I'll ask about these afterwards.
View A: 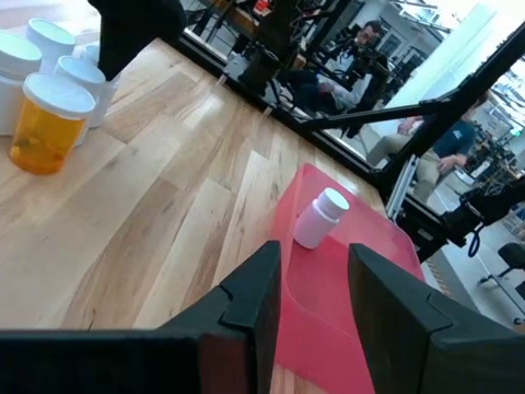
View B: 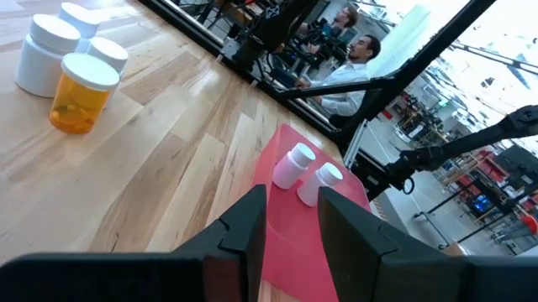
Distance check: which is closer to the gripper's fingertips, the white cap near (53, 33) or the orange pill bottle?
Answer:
The orange pill bottle
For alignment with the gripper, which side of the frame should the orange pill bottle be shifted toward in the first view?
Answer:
Right
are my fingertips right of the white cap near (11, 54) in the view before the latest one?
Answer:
Yes
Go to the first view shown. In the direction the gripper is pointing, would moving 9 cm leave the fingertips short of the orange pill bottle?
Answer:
Yes
